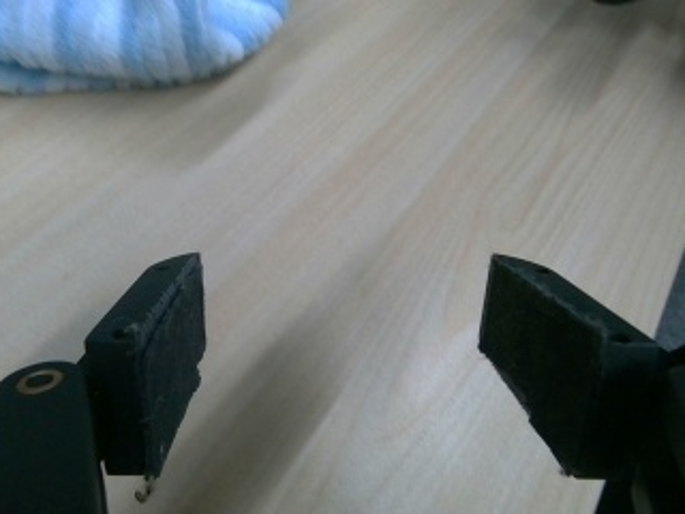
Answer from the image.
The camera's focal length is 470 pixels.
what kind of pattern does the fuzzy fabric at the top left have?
it has stripes in lighter and darker blue.
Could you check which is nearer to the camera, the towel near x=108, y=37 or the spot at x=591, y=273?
towel near x=108, y=37
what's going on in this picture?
two dark gripper fingers are held apart above a pale wood-grain surface, with part of a fluffy blue cloth in the top left corner.
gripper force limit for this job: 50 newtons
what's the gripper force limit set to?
it's set to 50 newtons.
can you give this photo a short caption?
an open black gripper over a wooden-looking tabletop, with a soft folded fabric nearby.
